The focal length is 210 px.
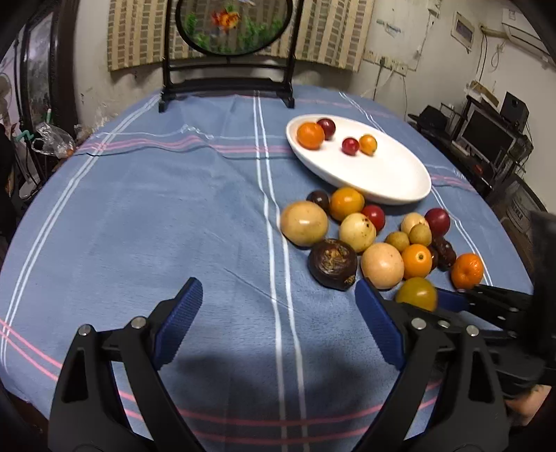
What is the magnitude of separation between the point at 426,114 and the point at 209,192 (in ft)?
4.656

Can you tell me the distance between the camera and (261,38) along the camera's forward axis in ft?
1.328

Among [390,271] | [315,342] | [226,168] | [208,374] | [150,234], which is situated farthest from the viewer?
[226,168]

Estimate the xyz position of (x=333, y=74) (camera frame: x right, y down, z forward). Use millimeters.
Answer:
(323, -850, 1003)

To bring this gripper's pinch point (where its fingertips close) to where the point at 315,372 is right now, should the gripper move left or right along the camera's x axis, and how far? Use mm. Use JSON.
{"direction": "right", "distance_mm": 26}

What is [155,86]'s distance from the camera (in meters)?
0.925

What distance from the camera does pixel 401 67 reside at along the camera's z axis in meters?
0.935

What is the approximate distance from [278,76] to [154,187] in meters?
1.102

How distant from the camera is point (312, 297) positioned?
0.544 feet

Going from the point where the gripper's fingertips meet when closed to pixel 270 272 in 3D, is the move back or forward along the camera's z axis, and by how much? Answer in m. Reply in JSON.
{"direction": "forward", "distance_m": 0.048}

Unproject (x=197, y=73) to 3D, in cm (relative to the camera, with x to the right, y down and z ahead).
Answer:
(-44.7, -82.3, 93.0)

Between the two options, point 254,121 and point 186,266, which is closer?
point 186,266

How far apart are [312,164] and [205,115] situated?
28.3cm

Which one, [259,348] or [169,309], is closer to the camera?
[169,309]

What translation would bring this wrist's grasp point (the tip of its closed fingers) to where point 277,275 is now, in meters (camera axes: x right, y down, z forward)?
(0.000, 0.011, 0.047)

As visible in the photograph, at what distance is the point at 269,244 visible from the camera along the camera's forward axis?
19.7 cm

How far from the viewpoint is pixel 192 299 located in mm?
96

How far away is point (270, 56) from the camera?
911mm

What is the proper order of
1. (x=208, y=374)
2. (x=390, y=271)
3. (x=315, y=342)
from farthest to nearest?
(x=390, y=271) > (x=315, y=342) > (x=208, y=374)

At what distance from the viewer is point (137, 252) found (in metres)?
0.168

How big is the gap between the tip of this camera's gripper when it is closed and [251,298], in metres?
0.042

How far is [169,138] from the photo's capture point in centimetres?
30.8

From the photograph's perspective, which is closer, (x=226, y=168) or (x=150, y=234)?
(x=150, y=234)

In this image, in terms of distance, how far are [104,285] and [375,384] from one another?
9.32 inches

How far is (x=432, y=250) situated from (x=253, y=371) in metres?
0.211

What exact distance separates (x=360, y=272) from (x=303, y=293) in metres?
0.060

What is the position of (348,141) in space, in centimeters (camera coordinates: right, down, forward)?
(11.7, -13.1, 32.4)
